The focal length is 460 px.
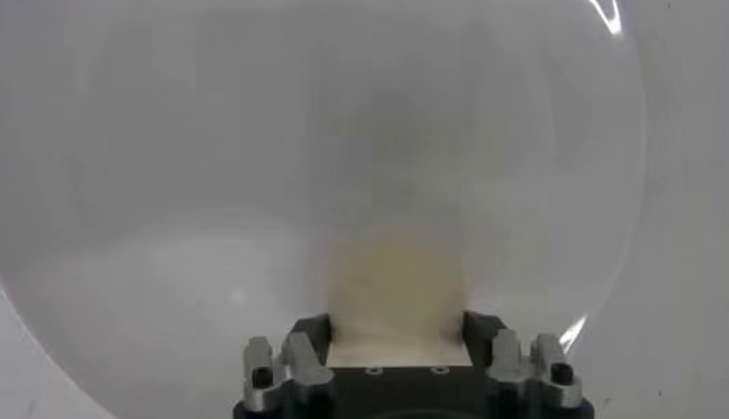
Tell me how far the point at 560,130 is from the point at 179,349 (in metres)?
0.220

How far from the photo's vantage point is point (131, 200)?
0.194 meters

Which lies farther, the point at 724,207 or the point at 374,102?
the point at 724,207

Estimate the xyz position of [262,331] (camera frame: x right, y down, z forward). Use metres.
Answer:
(-0.049, 0.058, 0.217)

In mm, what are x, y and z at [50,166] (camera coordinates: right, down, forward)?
(-125, -17, 183)

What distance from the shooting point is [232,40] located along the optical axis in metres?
0.202

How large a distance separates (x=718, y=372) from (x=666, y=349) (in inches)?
2.04

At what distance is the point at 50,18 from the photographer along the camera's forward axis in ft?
0.580

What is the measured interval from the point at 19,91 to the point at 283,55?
0.103m

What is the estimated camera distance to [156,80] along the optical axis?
0.639ft

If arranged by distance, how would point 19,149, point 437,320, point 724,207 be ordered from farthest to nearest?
point 724,207, point 437,320, point 19,149

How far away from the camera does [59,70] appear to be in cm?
18.1

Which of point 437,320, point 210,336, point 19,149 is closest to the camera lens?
point 19,149

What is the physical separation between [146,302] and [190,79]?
0.099 meters

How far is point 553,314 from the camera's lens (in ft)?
0.825

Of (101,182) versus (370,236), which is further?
(370,236)

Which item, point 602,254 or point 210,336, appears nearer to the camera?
point 210,336

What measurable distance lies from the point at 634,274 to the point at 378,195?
0.174 meters

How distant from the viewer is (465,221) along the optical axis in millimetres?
236

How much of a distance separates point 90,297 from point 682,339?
342 mm

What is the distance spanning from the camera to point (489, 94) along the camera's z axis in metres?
0.233

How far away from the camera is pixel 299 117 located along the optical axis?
213 mm

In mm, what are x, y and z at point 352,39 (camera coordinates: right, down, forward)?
(-6, -80, 215)
